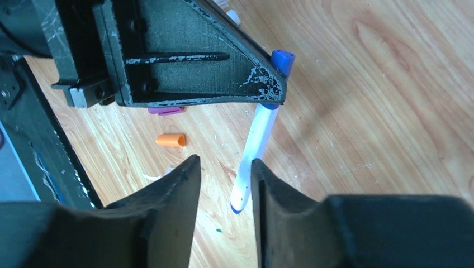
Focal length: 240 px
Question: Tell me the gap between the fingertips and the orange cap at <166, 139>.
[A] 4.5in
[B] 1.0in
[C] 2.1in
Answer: [A]

